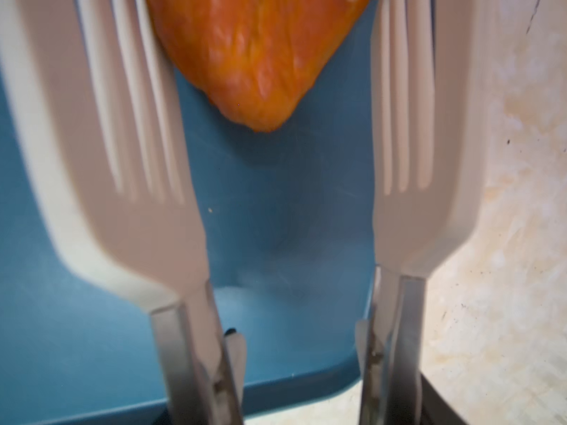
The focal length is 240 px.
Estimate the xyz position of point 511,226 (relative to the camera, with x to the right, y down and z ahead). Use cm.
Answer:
(16.7, 1.0, 16.0)

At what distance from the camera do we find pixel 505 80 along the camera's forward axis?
0.418ft

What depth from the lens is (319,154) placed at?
110 mm

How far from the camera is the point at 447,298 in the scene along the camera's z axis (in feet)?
0.54

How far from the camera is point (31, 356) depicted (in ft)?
0.36

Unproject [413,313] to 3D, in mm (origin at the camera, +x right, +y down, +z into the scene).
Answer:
(34, 25, 60)

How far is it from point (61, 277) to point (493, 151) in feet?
0.76

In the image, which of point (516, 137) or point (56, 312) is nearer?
point (56, 312)

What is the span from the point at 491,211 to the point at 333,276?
0.397 ft

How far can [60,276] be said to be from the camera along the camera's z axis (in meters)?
0.10

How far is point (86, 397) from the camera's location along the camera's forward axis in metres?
0.12

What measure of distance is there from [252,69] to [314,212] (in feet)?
0.23

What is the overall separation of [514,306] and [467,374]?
0.222 ft

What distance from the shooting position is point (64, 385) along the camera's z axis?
0.12m

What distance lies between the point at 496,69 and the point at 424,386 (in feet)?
0.52

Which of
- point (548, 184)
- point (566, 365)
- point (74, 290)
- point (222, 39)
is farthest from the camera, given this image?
point (566, 365)

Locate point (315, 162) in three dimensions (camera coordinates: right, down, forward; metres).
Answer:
(0.016, -0.022, 0.111)

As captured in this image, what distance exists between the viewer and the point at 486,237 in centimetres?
15.7

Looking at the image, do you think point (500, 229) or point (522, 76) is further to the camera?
point (500, 229)

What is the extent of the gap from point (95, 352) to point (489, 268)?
0.24 m

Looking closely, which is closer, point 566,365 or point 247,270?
point 247,270

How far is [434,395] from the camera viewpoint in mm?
62

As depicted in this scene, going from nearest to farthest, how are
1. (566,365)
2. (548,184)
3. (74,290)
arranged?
(74,290), (548,184), (566,365)
